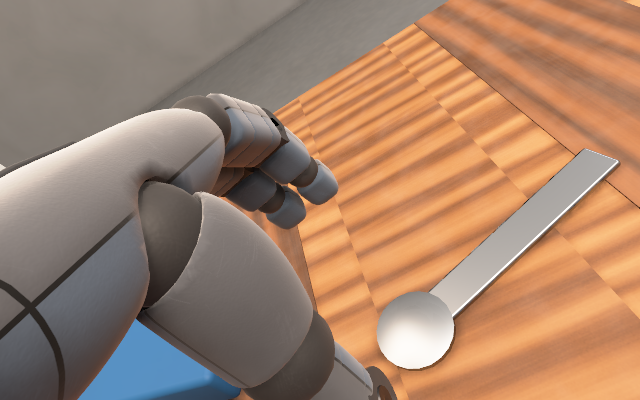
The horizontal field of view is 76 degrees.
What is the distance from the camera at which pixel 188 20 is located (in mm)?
2240

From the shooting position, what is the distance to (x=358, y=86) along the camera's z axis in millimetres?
679

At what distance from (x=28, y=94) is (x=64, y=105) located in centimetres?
17.9

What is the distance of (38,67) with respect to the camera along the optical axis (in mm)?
2237

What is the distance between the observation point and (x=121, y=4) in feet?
6.980

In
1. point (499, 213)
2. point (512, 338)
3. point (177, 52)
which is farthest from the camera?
point (177, 52)

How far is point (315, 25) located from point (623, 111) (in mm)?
1812

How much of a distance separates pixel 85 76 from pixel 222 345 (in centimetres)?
269.7

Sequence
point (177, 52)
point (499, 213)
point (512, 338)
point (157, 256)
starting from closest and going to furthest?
point (157, 256) → point (512, 338) → point (499, 213) → point (177, 52)

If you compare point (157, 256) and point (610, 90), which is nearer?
point (157, 256)

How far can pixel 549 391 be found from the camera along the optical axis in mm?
294

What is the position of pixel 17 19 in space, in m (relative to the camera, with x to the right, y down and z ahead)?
(-1.539, -0.918, 2.077)

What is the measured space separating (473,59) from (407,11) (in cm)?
119.7

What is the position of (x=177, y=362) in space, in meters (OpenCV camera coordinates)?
(-0.147, 0.167, 0.420)

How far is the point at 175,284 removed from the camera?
6.9cm

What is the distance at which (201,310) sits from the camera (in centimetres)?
7.1

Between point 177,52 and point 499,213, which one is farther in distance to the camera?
point 177,52

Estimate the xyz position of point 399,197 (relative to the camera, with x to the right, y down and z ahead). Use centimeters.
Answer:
(9.4, -0.3, 48.1)

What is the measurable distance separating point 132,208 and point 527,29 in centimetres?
62.4

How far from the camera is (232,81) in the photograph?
2102 mm

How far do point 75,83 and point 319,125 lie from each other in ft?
7.341

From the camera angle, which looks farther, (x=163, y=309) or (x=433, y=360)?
(x=433, y=360)

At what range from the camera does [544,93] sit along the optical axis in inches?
18.44
